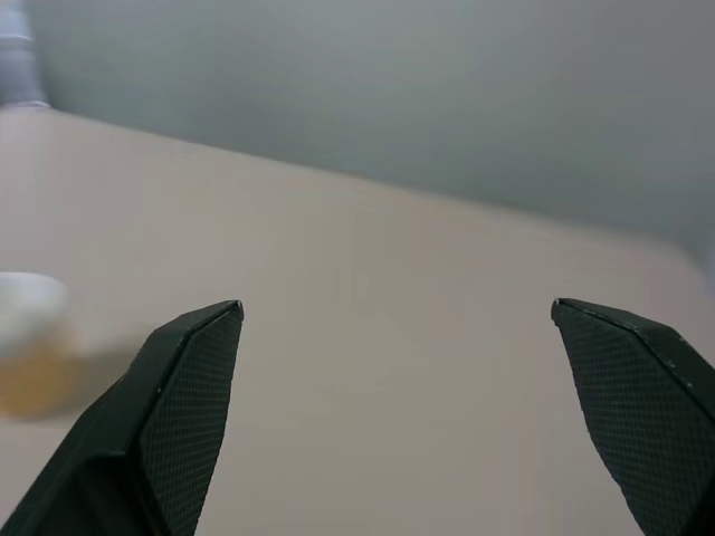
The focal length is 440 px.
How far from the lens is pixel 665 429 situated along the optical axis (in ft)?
0.22

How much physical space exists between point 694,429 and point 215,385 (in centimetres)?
7.8

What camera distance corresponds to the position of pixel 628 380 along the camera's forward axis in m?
0.08

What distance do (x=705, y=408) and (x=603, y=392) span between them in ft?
0.08

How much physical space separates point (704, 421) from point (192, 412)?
0.08 m

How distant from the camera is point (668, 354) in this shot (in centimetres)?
7.0

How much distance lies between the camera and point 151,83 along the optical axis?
84.4cm

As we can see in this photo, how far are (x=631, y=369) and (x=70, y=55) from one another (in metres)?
1.06

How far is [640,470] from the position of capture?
73 mm

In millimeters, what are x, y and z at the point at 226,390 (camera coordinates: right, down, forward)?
(-26, 25, 92)

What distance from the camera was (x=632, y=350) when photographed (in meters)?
0.07

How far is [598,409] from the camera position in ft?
0.28

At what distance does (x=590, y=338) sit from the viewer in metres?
0.09

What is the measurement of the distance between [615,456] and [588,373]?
0.02 metres

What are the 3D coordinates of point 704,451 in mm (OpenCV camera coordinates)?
(49, 25, 60)

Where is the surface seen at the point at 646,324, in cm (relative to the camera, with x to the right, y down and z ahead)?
(5.2, 1.0, 7.7)

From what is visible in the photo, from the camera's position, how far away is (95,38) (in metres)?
0.83
